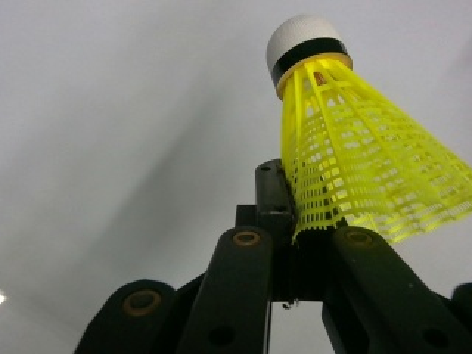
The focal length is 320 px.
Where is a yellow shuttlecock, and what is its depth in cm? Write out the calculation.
Position in the image: (376, 177)
Edges: (296, 209), (396, 108)
Size in the image = sqrt((396 - 296)^2 + (209 - 108)^2) = 142 px
Actual size ≈ 3.9 cm
Distance from the camera = focal length * actual size / size in the image = 320 * 3.9 / 142 = 8.8 cm
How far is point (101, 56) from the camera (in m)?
0.209
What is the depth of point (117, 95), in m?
0.209
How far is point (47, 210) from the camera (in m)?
0.198
